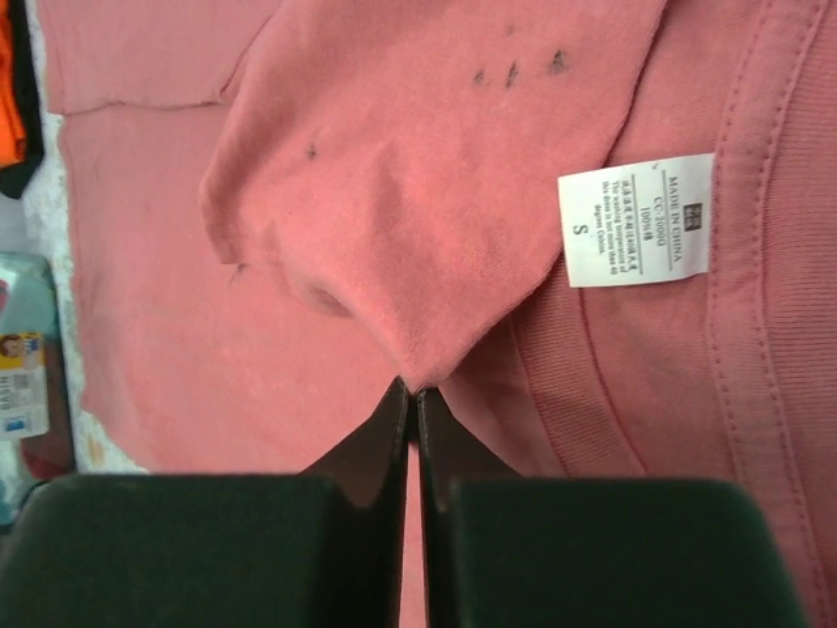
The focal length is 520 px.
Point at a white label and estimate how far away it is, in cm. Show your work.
Position in the image: (637, 219)
Edges: (563, 229), (710, 215)
Apparent size = √((710 - 563)² + (229 - 215)²) = 148 px
Actual size ≈ 3.1 cm
Distance from the camera = focal length × actual size / apparent size = 520 × 3.1 / 148 = 10.9 cm
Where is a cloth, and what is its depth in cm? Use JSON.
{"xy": [379, 182], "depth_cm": 17.0}
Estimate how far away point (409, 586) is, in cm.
8.5
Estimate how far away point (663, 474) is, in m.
0.126
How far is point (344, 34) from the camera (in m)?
0.181
